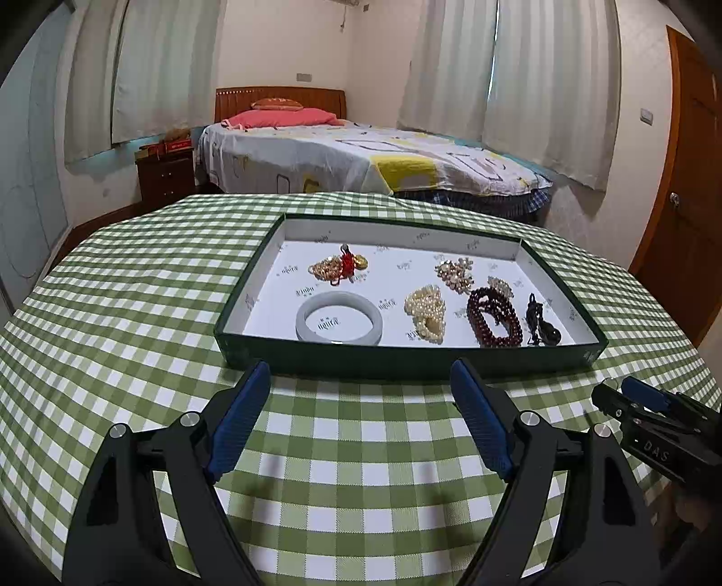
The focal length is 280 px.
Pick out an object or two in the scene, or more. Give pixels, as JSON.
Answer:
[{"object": "pale bangle", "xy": [340, 318]}, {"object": "pearl string", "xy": [427, 313]}]

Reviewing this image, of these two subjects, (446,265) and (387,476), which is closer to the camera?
(387,476)

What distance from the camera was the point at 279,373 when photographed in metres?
0.18

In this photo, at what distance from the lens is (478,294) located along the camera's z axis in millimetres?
257

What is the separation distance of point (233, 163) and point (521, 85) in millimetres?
1755

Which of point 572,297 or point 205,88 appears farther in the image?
point 205,88

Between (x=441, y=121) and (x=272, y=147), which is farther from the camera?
(x=441, y=121)

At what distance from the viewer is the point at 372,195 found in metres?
0.54

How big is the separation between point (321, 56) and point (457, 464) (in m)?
3.13

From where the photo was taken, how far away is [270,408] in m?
0.16

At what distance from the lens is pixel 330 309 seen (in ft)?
0.78

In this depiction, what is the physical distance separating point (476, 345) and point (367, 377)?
0.327 feet

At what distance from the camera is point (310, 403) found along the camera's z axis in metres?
0.17

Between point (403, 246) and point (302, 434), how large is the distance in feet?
0.86

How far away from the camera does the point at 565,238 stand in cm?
138.1

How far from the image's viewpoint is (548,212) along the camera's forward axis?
1422mm

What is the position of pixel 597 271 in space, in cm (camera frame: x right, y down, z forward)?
(45.9, -3.8, 39.4)

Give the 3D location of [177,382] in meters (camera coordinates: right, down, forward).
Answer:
(-0.130, 0.065, 0.158)
